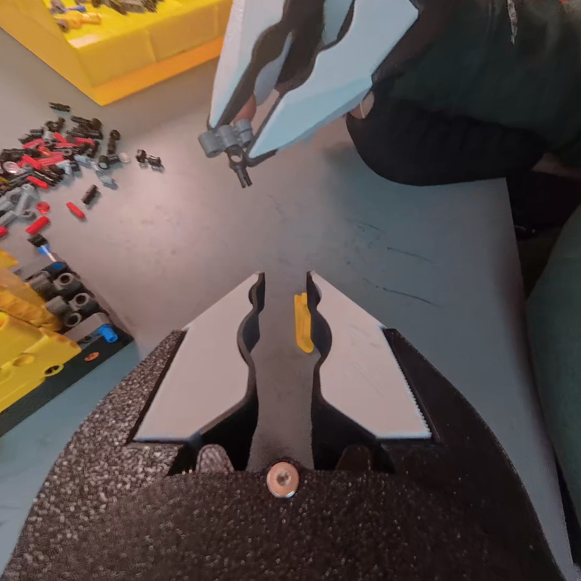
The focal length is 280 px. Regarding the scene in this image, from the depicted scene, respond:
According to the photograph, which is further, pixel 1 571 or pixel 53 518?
pixel 1 571

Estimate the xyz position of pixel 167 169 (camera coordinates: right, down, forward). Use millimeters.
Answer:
(-103, -101, 236)

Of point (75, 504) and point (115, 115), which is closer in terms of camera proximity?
point (75, 504)

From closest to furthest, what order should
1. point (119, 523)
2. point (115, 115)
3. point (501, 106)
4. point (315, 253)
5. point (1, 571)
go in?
point (119, 523), point (1, 571), point (315, 253), point (501, 106), point (115, 115)

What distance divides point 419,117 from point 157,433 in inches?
12.39

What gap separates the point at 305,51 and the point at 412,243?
0.469 ft

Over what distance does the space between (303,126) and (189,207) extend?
12.7cm

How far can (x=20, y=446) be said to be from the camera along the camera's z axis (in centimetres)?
13.7

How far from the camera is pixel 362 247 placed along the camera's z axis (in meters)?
0.21

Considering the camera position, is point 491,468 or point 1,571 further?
point 1,571

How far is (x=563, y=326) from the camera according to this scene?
0.521 ft

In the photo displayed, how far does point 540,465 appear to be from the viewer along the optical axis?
5.95 inches

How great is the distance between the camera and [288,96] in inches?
4.59

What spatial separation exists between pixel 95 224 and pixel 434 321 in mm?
251

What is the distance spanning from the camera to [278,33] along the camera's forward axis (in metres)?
0.12

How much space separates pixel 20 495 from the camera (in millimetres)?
127

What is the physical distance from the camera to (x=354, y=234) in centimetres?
22.0

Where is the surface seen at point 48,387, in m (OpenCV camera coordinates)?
(-0.124, 0.050, 0.139)

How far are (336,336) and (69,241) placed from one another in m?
0.20

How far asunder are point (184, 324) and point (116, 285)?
5.4 centimetres

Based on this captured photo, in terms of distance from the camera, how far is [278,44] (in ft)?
0.42

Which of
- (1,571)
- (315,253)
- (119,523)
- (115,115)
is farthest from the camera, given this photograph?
(115,115)

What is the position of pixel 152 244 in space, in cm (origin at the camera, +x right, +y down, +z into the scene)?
(-9.9, -3.2, 20.0)
